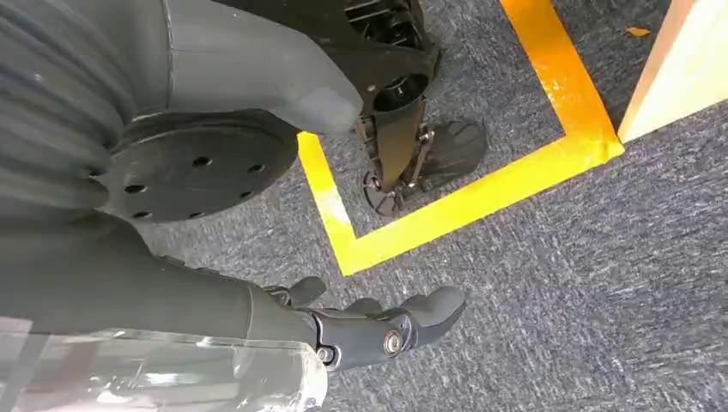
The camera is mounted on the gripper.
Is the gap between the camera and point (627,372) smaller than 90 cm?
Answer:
Yep.
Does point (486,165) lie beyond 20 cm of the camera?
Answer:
Yep.
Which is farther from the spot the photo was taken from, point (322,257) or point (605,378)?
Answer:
Point (322,257).
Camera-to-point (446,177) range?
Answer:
Around 63.5 cm.
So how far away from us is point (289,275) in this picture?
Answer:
Around 80.7 cm.
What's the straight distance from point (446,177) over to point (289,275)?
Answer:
Around 40.2 cm.
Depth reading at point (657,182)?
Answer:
Around 50.4 cm.
